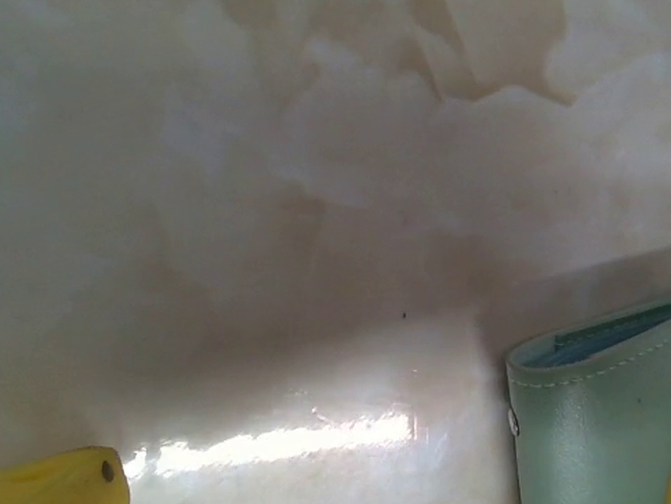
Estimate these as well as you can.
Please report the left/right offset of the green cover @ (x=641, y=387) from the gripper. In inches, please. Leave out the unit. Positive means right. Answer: 2.2
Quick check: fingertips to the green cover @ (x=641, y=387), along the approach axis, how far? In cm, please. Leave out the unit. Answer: 3.1
